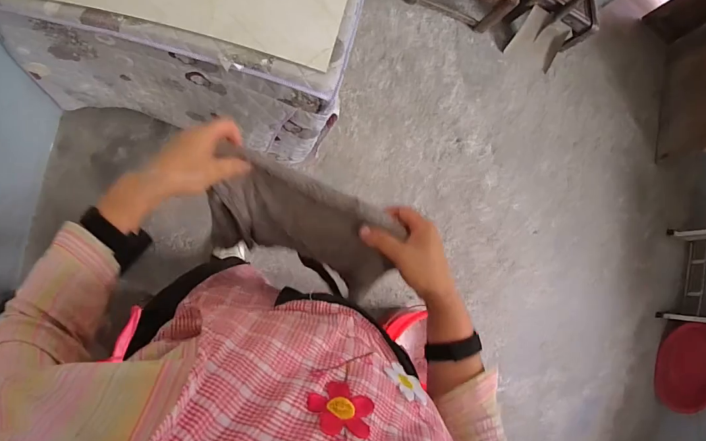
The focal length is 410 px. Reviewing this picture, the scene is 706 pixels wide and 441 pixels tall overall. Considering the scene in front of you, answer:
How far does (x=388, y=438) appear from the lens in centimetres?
23.3

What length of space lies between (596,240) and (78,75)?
85.85 inches

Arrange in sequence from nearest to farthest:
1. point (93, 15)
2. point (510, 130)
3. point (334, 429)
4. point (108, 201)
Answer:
point (334, 429) → point (108, 201) → point (93, 15) → point (510, 130)

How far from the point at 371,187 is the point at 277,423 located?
49.26 inches

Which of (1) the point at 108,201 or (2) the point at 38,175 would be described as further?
(2) the point at 38,175

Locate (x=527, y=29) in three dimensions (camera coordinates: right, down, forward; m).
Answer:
(0.789, -0.782, 1.493)

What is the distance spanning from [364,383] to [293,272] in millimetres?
1089

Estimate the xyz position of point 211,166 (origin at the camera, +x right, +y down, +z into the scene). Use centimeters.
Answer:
(-15.8, -6.0, 43.3)

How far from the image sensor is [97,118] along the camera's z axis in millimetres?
1111

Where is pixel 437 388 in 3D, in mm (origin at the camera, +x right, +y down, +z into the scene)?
(99, 186, 418)

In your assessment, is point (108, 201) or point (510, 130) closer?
point (108, 201)

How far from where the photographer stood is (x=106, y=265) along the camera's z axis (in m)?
0.34

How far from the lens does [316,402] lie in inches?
9.01

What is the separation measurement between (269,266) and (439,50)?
3.506 ft

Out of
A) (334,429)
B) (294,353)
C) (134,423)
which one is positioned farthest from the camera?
(294,353)

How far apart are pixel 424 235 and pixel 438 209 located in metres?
1.07

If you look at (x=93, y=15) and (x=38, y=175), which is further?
(x=38, y=175)

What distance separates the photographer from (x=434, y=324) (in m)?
0.45

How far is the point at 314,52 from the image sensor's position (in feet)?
2.19

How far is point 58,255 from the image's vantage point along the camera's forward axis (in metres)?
0.31

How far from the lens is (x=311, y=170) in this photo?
4.530ft

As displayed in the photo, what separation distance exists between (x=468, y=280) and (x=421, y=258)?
1.16m

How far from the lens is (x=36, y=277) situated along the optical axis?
0.963 feet
